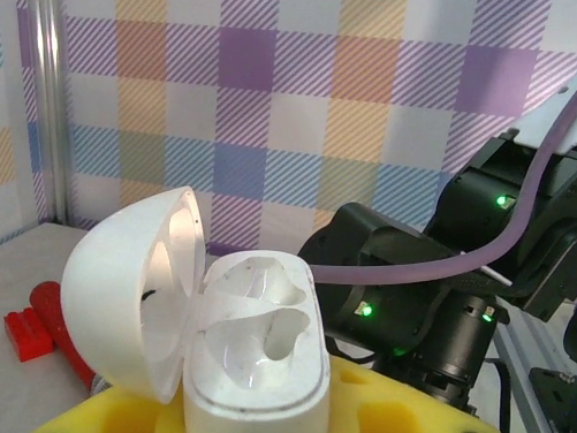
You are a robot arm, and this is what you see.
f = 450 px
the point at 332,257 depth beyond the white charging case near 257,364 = 17.0 centimeters
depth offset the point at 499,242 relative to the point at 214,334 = 15.6 centimeters
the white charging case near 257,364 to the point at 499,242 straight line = 19.1 centimeters
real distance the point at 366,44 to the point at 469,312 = 48.7 centimeters
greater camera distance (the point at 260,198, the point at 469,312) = the point at 260,198
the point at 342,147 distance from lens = 69.8 centimeters
